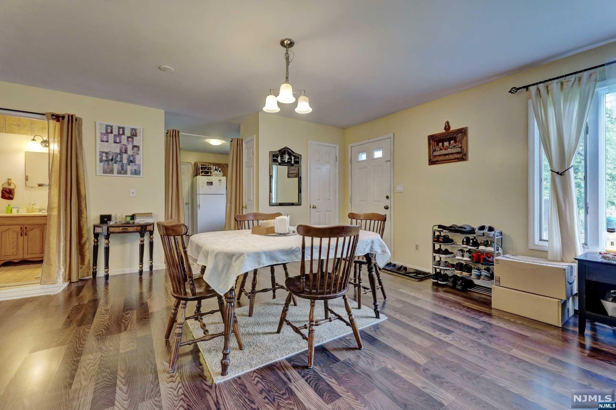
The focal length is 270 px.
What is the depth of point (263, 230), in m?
2.258
